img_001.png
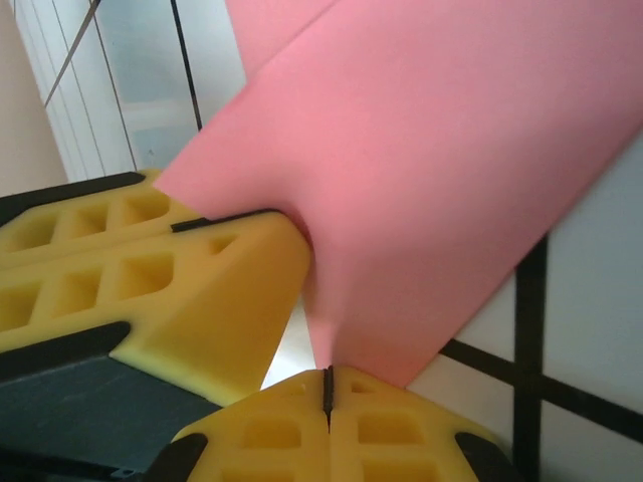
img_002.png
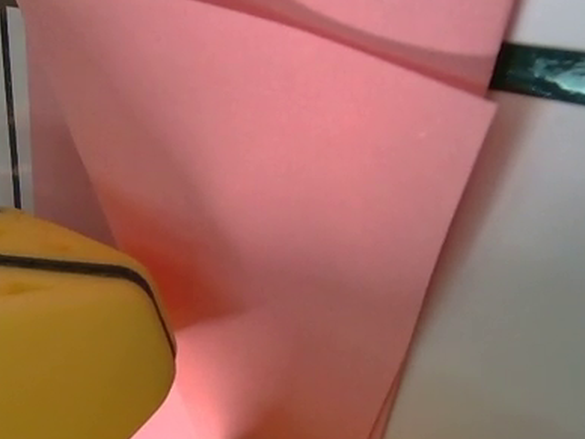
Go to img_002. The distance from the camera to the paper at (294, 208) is 3 inches.
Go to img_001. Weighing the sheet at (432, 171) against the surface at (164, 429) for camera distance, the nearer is the sheet at (432, 171).
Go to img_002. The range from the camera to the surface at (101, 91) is 4 inches.
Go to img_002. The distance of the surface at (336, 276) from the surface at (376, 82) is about 1 inch.
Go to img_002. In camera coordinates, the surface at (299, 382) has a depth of 3 inches.
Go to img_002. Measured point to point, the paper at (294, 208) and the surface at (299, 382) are 1 inch apart.
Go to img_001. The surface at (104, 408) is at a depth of 3 inches.
